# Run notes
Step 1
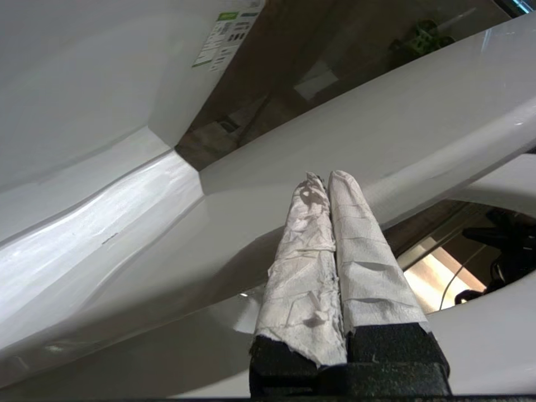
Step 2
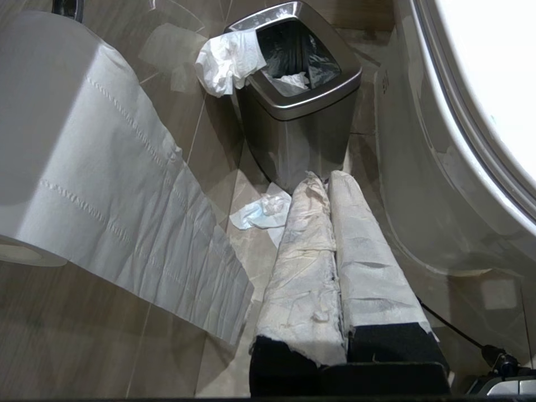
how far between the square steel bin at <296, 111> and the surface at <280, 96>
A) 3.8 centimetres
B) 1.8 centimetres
A)
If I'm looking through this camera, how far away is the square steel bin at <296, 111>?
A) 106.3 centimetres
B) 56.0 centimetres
B)
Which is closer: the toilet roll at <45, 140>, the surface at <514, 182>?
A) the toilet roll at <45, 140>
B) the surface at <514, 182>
A)
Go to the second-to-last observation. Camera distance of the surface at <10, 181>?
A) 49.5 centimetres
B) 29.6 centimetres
B)
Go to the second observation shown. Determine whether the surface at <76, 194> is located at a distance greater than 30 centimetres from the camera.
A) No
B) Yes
A)
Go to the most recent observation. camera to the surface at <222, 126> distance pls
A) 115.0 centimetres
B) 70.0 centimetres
B)
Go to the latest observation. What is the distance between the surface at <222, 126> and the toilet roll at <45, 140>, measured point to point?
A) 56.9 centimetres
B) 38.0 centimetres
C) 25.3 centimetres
A)
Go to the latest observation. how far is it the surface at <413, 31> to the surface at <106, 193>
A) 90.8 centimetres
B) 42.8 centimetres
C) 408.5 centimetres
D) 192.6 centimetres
B)
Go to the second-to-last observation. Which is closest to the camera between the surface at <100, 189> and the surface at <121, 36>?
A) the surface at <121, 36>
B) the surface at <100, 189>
A)
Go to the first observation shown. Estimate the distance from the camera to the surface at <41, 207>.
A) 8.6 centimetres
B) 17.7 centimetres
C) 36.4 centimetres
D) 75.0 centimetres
C)
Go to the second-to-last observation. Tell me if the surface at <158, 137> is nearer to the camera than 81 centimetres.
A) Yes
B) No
A)
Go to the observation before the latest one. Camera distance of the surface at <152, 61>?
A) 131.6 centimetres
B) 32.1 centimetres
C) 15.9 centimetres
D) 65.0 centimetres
B)
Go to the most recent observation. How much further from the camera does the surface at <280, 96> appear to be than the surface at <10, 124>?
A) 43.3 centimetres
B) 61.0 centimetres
A)
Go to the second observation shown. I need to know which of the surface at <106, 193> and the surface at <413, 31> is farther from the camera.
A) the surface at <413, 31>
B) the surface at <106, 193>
A)
